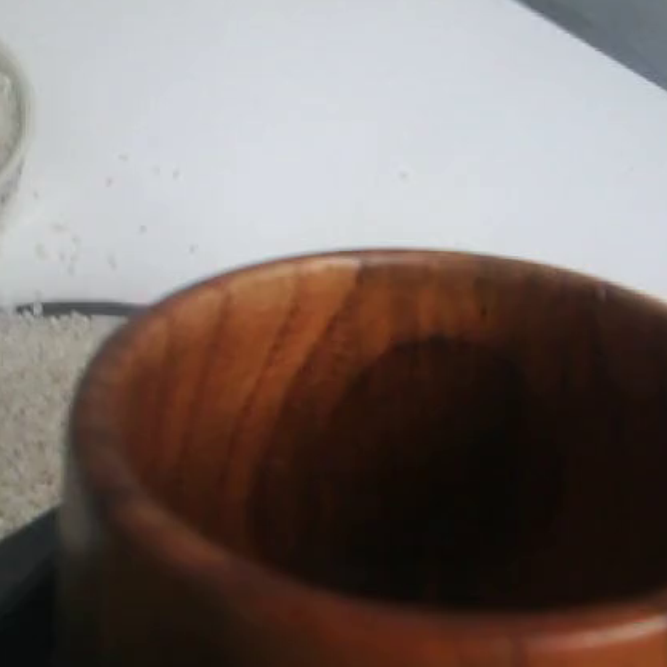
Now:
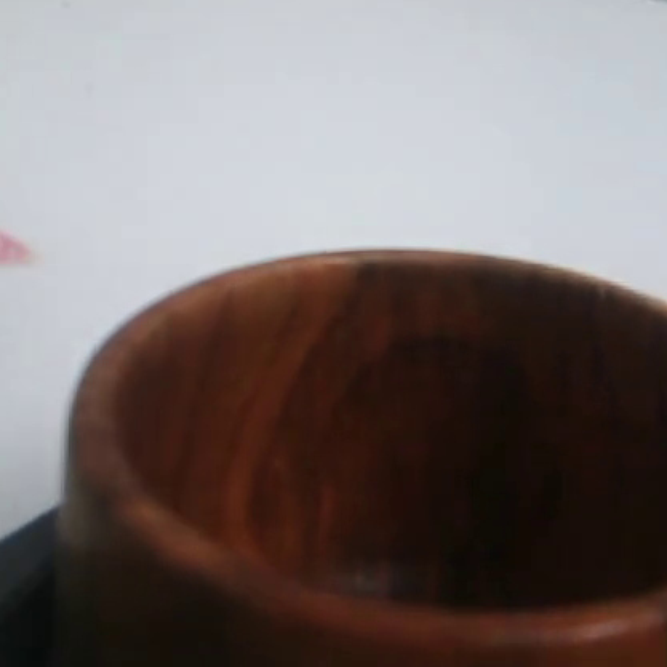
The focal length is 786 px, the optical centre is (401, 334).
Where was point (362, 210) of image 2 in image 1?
hidden
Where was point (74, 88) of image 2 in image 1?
hidden
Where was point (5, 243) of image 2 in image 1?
hidden
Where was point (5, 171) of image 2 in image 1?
hidden
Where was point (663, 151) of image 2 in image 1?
out of view
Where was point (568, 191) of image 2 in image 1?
out of view
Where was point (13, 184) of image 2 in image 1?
hidden
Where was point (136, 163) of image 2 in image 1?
hidden
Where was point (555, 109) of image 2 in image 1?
out of view
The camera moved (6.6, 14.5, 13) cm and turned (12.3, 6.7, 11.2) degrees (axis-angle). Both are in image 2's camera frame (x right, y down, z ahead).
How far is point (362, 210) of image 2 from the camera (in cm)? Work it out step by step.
In image 1: hidden, so can't triangulate
Estimated depth ~ 24.6 cm
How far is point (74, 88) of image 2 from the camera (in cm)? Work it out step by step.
In image 1: hidden, so can't triangulate
Estimated depth ~ 26.7 cm
